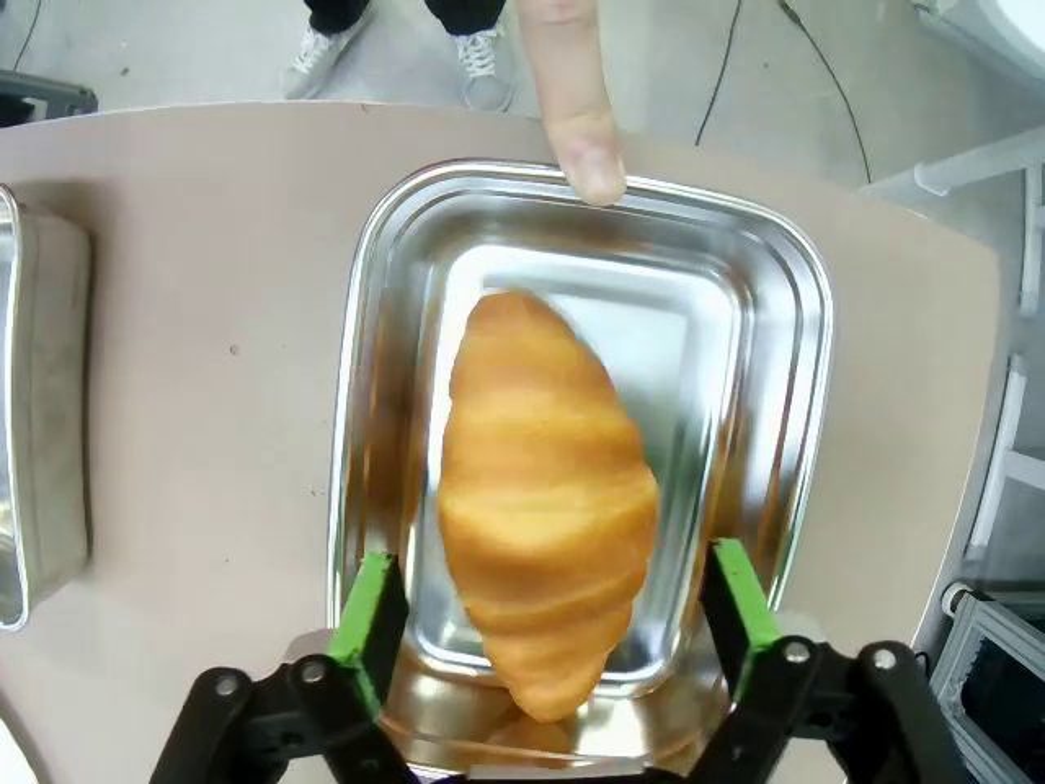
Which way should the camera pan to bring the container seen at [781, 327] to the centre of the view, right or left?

Right

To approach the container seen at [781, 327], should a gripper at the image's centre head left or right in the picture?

Right

